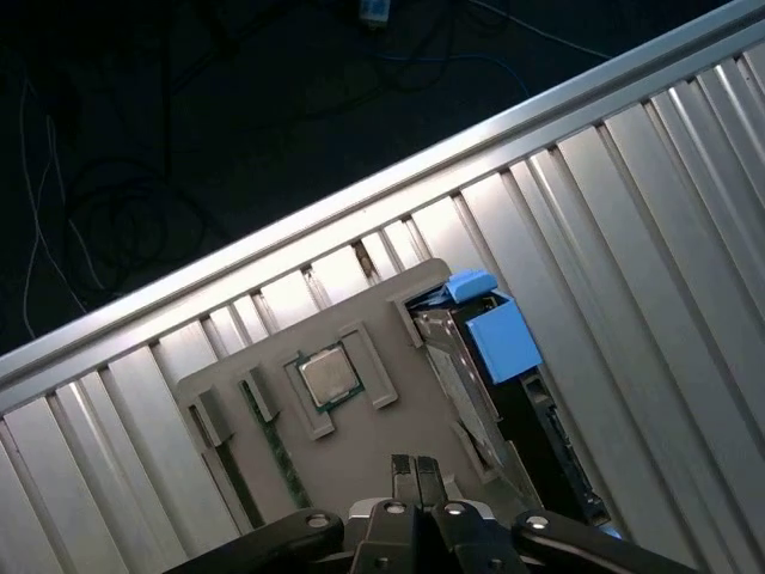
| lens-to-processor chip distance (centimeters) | 31.9 |
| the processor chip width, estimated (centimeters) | 3.3 |
